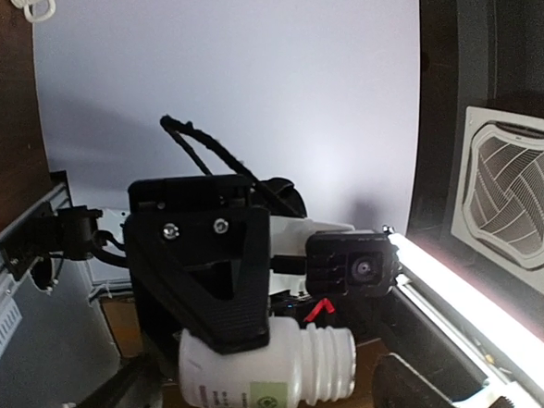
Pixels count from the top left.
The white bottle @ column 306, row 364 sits 26 mm from the gripper's fingertips.
